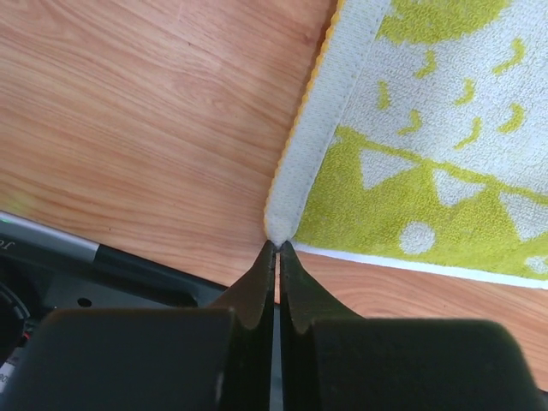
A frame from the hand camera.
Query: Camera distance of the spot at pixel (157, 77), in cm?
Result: About 11.2cm
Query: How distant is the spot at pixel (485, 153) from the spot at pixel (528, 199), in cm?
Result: About 3.3cm
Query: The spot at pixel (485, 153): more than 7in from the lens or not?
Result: Nope
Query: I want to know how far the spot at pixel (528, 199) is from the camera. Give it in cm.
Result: About 14.1cm
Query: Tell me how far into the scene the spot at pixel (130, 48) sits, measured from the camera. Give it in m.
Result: About 0.107m
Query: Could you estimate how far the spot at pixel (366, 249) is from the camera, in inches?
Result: About 5.9in
